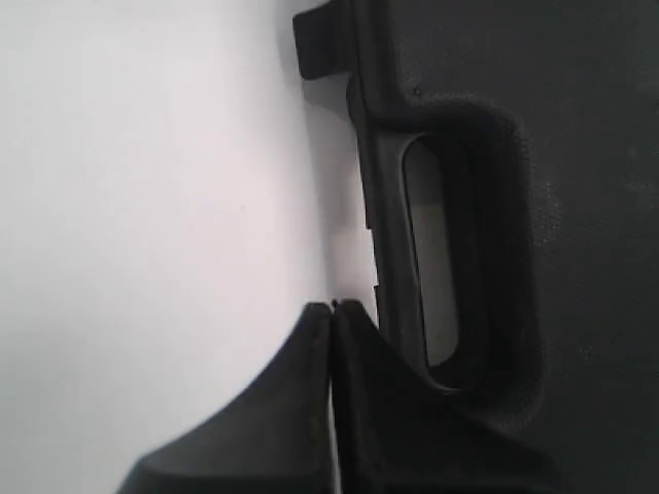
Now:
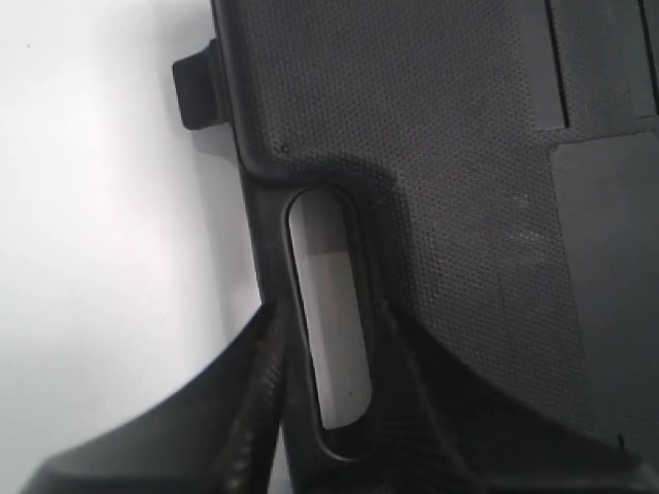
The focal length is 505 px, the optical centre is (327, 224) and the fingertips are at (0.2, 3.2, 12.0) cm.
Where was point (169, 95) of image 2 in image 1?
[283, 48]
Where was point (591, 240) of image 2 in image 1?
out of view
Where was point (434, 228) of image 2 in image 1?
[551, 174]
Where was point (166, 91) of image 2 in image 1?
[281, 44]
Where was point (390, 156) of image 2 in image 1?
[514, 103]
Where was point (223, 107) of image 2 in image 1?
[345, 56]
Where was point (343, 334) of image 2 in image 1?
[432, 283]
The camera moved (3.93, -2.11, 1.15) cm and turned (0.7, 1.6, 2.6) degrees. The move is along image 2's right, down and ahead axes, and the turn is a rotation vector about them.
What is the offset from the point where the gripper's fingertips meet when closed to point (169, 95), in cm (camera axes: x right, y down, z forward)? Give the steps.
Same point in image 1: (283, 48)
Lens distortion: small
Corrected for the turn = (283, 48) rotated by (-0.7, -1.6, -2.6) degrees = (261, 57)
Disparity in x = 261 - 169 = 92 px
Pixels from centre = 261 - 327 = -66 px
Depth = (focal length * move right - pixels from centre * move ahead) / disparity = (505 * 3.93 - (-66) * 1.15) / 92 = (1984.65 - (-75.9)) / 92 = 2060.55 / 92 = 22.4 cm
Right of the camera = (x - centre x) * depth / focal length = (169 - 327) * 22.4 / 505 = -7.0 cm
Down from the camera = (y - centre y) * depth / focal length = (95 - 224) * 22.4 / 505 = -5.7 cm
From the fingertips = (right, down, depth) - fingertips = (-7.0, -5.7, 22.4) - (0.2, 3.2, 12.0) = (-7.2, -8.9, 10.4) cm
Between the fingers? no
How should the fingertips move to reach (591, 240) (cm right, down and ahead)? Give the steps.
Same point in image 1: out of view, so can't triangulate
Depth by eye: about 19.0 cm
Right of the camera = (x - centre x) * depth / focal length = (591 - 327) * 19.0 / 505 = 9.9 cm
Down from the camera = (y - centre y) * depth / focal length = (240 - 224) * 19.0 / 505 = 0.6 cm
From the fingertips = (right, down, depth) - fingertips = (9.9, 0.6, 19.0) - (0.2, 3.2, 12.0) = (9.7, -2.6, 7.0) cm
Between the fingers? no
